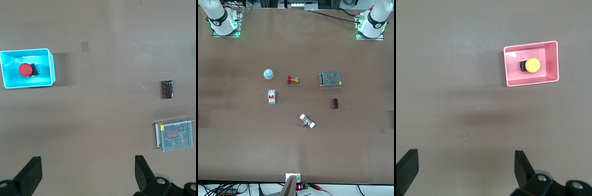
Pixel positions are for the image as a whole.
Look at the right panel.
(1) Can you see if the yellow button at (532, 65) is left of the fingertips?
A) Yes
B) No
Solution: B
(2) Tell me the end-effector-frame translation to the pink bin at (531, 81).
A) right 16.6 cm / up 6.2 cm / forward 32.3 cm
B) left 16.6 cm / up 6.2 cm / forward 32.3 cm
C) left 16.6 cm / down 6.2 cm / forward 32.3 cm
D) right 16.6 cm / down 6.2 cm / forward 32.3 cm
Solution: A
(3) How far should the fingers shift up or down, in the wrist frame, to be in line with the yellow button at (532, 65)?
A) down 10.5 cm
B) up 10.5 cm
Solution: B
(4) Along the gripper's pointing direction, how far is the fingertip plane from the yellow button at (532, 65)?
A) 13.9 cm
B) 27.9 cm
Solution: B
